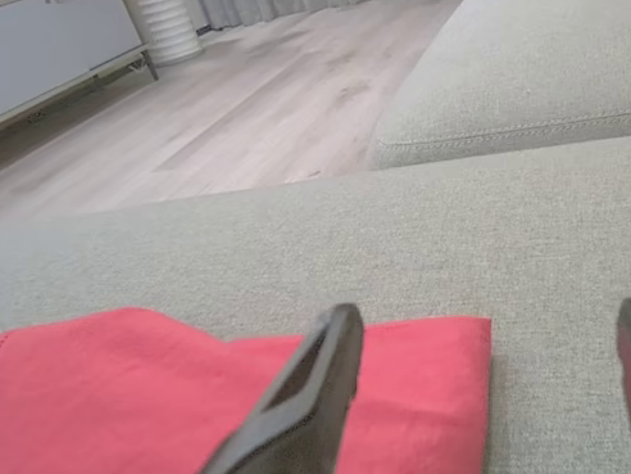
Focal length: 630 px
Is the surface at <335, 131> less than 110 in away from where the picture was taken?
Yes.

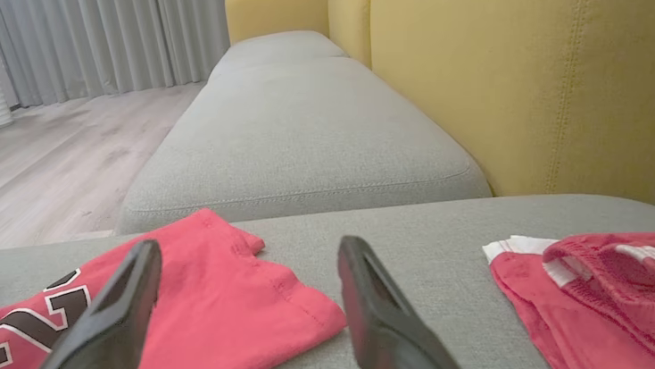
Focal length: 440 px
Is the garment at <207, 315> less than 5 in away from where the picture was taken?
No.

